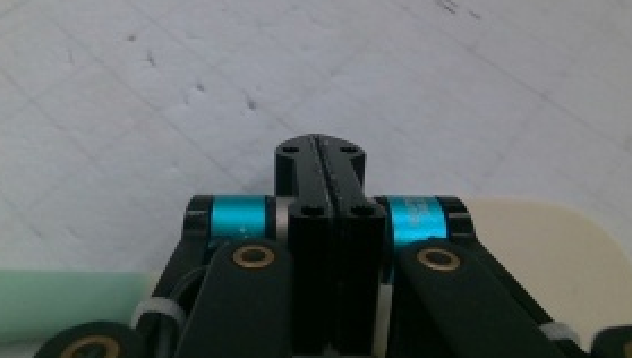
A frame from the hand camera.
| the blade seen at (569, 259) ↔ the spot at (442, 232) distance (m) | 0.055 |
| viewer distance to the spot at (442, 232) (m) | 0.082 |
| sensor-to-blade seen at (569, 259) distance (m) | 0.120 |
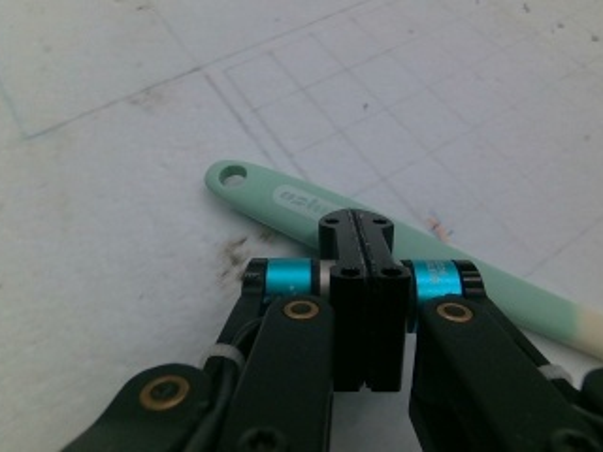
| the spot at (308, 304) ↔ the spot at (385, 242) distance (m) | 0.024 |
| viewer distance to the spot at (308, 304) (m) | 0.070 |
| sensor-to-spot at (93, 213) distance (m) | 0.123 |
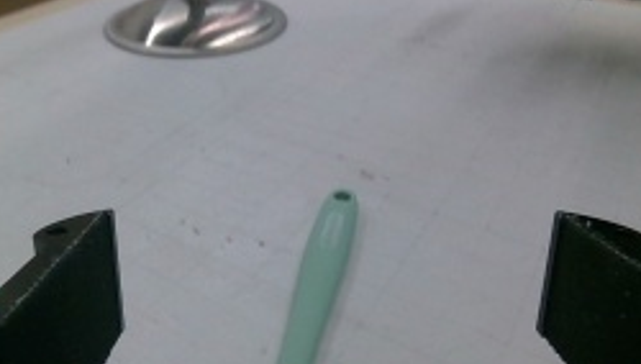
| the spot at (167, 19) ↔ the spatula seen at (311, 303) distance (m) | 0.318 |
| viewer distance to the spatula seen at (311, 303) (m) | 0.208 |
| sensor-to-spot at (142, 160) distance (m) | 0.291 |
